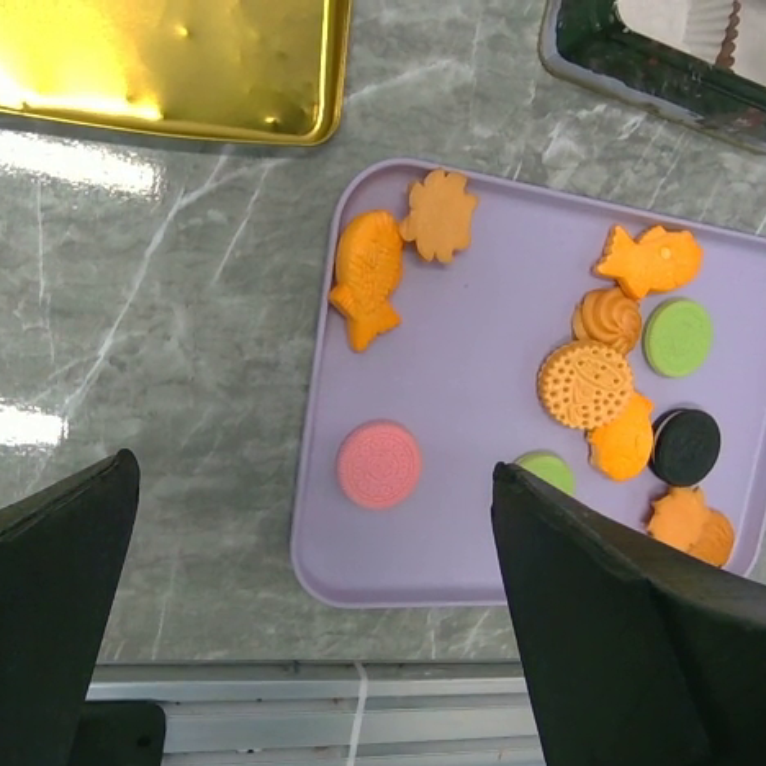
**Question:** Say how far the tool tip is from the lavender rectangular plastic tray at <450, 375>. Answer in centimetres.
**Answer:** Approximately 19.4 centimetres.

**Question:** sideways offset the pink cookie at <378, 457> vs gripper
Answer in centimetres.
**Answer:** Should be 2.5 centimetres right.

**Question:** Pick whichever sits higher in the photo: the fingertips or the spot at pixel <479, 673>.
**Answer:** In the photo, the fingertips appear higher than the spot at pixel <479, 673>.

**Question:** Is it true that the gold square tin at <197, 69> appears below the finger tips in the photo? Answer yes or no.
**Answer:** No.

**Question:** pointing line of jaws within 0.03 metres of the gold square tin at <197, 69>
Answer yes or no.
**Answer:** no

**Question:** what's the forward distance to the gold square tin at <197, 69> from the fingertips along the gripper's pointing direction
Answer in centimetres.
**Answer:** That'd be 19.7 centimetres.

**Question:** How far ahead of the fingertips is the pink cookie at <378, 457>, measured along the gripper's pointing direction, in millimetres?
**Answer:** I'd say 100 millimetres.

